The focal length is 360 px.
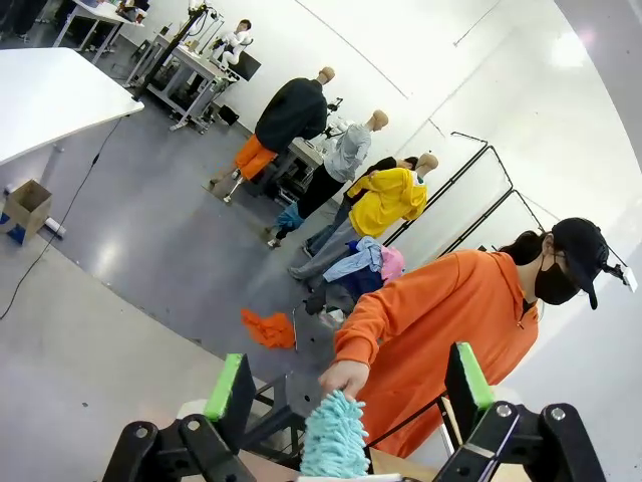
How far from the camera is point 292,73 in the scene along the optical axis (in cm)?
472.7

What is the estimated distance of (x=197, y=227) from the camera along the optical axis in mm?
2770

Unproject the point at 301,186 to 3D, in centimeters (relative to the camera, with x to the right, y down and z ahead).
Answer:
(-36.1, -97.3, 474.0)

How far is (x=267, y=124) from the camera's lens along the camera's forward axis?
10.178 feet

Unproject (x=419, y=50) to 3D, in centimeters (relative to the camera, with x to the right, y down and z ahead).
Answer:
(131.7, -300.9, 452.7)

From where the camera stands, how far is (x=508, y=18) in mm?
4104

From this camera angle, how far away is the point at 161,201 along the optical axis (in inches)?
104.01

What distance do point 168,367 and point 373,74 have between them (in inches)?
184.48

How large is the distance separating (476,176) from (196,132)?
11.052 ft

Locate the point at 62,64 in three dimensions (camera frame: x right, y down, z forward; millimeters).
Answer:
(-1190, -870, 1135)

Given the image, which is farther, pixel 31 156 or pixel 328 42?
pixel 328 42

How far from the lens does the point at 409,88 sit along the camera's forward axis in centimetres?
484.6

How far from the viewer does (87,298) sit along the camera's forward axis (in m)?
1.545

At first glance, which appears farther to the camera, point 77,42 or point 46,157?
point 77,42

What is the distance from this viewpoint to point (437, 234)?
3.501m

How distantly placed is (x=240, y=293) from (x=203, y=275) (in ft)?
1.006

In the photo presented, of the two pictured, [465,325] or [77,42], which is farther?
[77,42]

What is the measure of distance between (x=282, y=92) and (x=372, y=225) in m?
1.500

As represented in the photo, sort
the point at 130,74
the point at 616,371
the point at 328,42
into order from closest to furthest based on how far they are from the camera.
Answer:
the point at 616,371 → the point at 130,74 → the point at 328,42

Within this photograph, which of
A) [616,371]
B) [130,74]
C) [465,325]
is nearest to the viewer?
[465,325]

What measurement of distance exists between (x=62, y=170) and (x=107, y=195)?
39.7 centimetres

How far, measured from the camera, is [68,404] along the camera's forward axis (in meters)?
1.096

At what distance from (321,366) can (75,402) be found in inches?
65.39
